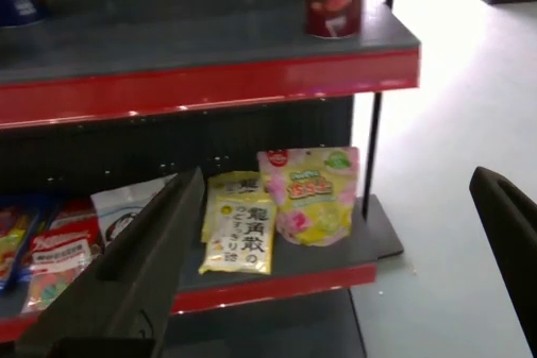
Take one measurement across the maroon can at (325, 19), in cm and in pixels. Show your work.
True size ≈ 5.8 cm
Endpoints: (306, 19), (361, 19)
Apparent size = 361 - 306 = 55 px
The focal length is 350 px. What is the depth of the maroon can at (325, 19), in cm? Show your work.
Distance = focal length · true size / apparent size = 350 · 5.8 / 55 = 36.9 cm
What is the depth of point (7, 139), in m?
0.690
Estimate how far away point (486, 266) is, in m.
1.236
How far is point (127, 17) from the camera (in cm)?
45.5
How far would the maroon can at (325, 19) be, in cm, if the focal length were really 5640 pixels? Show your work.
Distance = focal length · true size / apparent size = 5640 · 5.8 / 55 = 594.8 cm
